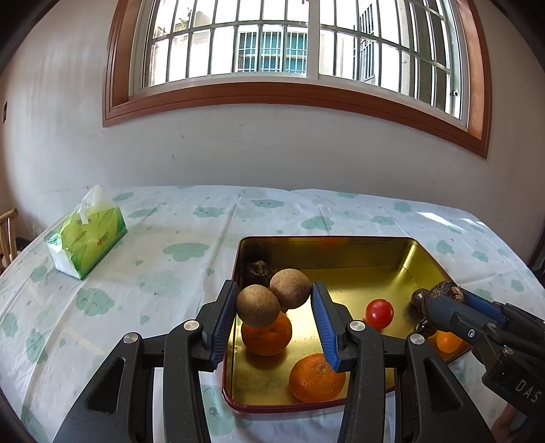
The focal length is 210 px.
Estimate depth: the spot at (147, 254). Measure in m. Tell me briefly.

About 0.266 m.

Am I right that the spot at (241, 146) is closer to the camera than the spot at (403, 359), or not? True or false?

false

I wonder if the spot at (229, 86) is further away from the camera than the spot at (372, 65). True or false?

false

